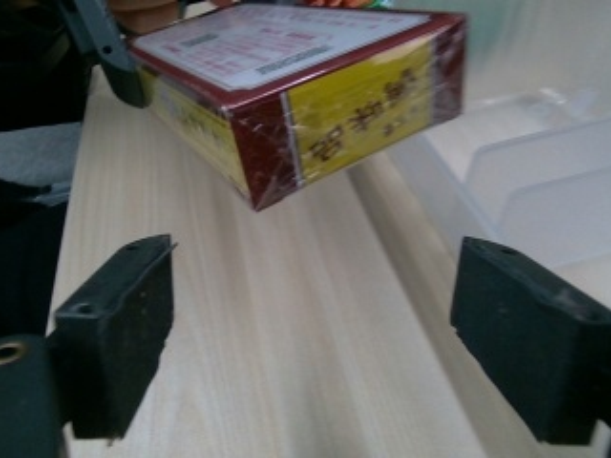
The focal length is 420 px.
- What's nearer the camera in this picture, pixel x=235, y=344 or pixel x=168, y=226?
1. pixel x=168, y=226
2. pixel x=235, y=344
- 2
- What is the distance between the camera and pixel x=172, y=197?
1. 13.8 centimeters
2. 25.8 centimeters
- 2
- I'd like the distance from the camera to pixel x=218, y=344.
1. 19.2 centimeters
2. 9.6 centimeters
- 1
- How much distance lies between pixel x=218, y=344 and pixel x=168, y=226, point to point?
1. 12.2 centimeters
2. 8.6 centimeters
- 2
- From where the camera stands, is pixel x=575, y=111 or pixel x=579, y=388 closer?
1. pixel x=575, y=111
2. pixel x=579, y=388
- 2
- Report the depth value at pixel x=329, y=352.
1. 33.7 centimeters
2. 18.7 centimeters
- 2
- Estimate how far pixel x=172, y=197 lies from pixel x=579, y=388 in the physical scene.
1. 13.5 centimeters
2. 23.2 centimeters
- 2
